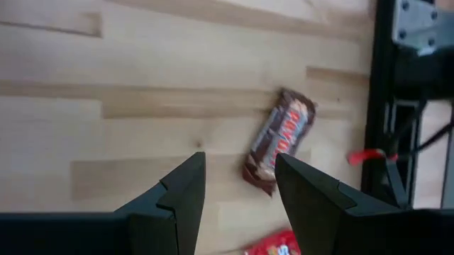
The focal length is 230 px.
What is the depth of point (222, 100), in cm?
20.2
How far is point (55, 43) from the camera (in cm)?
15.3
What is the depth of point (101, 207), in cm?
17.3
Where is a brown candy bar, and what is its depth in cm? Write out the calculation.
Location: (279, 140)
Opposite edges: (254, 185), (302, 94)
Size in the image = √((302 - 254)² + (185 - 94)²) = 103 px
Actual size ≈ 9.7 cm
Distance from the camera = focal length × actual size / size in the image = 230 × 9.7 / 103 = 21.7 cm
